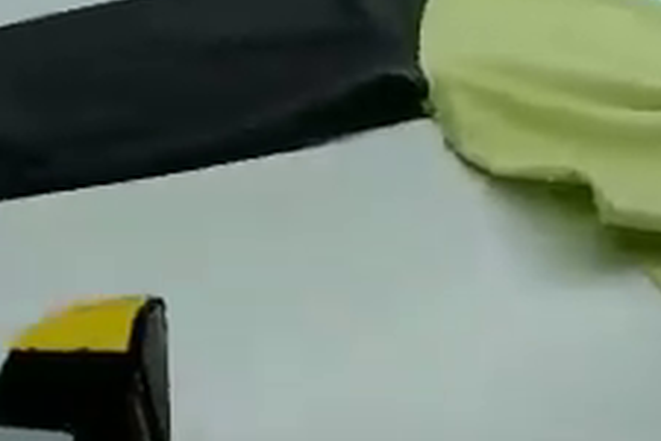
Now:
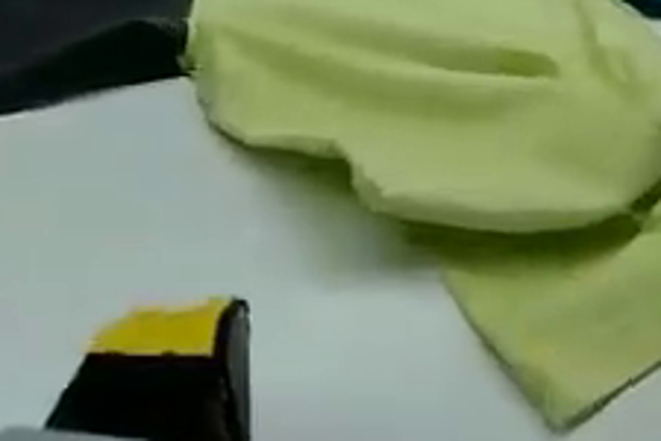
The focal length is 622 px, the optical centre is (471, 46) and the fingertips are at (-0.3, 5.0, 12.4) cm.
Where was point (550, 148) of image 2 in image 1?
out of view
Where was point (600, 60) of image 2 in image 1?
out of view
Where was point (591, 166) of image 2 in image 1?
out of view
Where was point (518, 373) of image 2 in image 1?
out of view
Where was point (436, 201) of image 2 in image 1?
[651, 214]
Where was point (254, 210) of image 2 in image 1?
[506, 228]
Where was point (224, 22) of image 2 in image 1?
[452, 73]
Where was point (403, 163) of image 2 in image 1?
[618, 186]
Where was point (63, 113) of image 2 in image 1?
[324, 152]
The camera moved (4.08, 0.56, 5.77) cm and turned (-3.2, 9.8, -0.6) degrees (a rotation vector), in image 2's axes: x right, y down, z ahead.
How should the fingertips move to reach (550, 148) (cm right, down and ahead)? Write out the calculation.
Match in image 1: out of view, so can't triangulate
Depth ≈ 24.4 cm
Right of the camera = (x - centre x) · depth / focal length = (550 - 471) · 24.4 / 622 = 3.1 cm
Down from the camera = (y - centre y) · depth / focal length = (148 - 46) · 24.4 / 622 = 4.0 cm
Offset = (right, down, depth) - fingertips = (3.1, 4.0, 24.4) - (-0.3, 5.0, 12.4) = (3.4, -1.0, 12.0) cm
Would the fingertips close on that exact spot? no
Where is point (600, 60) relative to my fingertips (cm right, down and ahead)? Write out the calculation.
Match in image 1: out of view, so can't triangulate
Depth ≈ 37.4 cm
Right of the camera = (x - centre x) · depth / focal length = (600 - 471) · 37.4 / 622 = 7.8 cm
Down from the camera = (y - centre y) · depth / focal length = (60 - 46) · 37.4 / 622 = 0.8 cm
Offset = (right, down, depth) - fingertips = (7.8, 0.8, 37.4) - (-0.3, 5.0, 12.4) = (8.1, -4.2, 25.0) cm
Would the fingertips close on that exact spot? no
